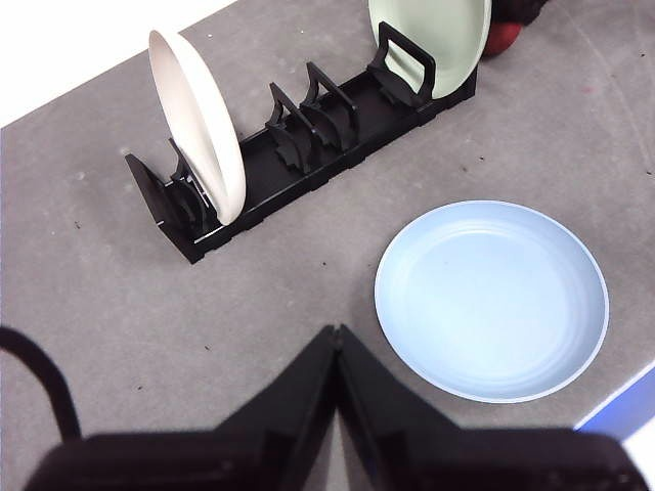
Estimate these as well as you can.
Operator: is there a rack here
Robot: Yes
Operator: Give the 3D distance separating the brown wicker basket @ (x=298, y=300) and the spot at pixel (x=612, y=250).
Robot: I can't spot any brown wicker basket.
